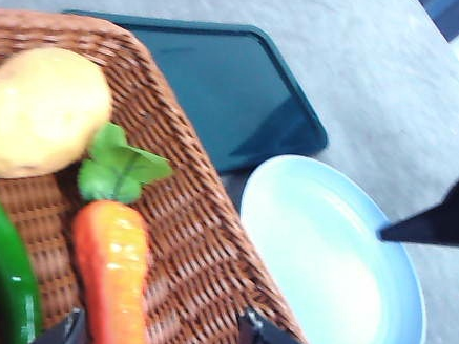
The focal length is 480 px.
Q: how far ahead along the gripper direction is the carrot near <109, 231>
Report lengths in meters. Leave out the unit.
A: 0.128
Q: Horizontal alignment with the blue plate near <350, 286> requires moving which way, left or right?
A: right
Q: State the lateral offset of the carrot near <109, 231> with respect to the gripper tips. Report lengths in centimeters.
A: left: 2.9
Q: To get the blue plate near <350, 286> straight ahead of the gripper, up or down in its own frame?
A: down
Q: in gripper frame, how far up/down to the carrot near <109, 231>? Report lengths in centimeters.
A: down: 2.0
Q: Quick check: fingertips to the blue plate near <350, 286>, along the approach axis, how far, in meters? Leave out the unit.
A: 0.265
